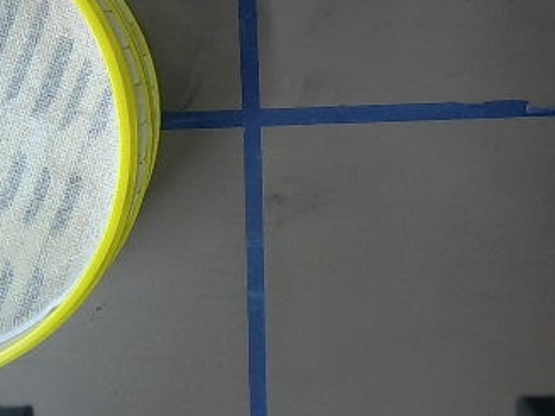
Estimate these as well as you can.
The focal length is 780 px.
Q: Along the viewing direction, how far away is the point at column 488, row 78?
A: Roughly 44.1 cm
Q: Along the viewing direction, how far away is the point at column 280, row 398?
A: Roughly 48.0 cm
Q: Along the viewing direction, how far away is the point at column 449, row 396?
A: Roughly 48.5 cm
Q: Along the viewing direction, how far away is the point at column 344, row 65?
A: Roughly 43.5 cm
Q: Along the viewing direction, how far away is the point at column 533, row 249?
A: Roughly 46.6 cm
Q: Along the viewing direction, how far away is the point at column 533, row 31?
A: Roughly 43.6 cm
